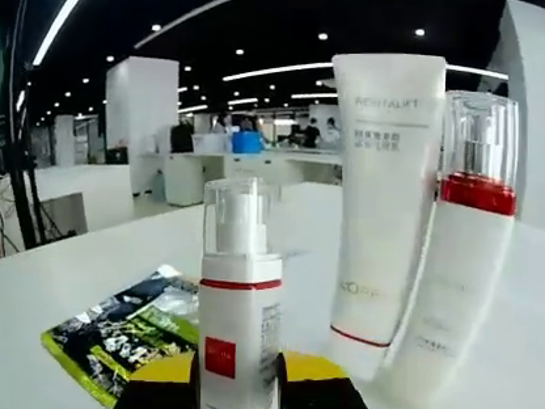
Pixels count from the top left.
Q1. Locate a pump bottle with one point. Answer not visible if you can't see it.
A1. [239, 317]

Q2. Where in the image can you see a white tube? Answer not visible if you can't see it.
A2. [383, 213]

Q3. Pixel [248, 93] is how far from the red-collared bottle at [455, 272]? Answer not visible if you can't see it.
A3. Roughly 6.109 m

Q4. Estimate depth: pixel [368, 70].
A4. Roughly 0.120 m

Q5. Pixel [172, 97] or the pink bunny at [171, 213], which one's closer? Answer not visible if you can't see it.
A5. not visible

Q6. Please report the distance between the lens and pixel [359, 311].
A6. Roughly 0.134 m

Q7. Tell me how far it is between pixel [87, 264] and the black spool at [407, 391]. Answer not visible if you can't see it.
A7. not visible

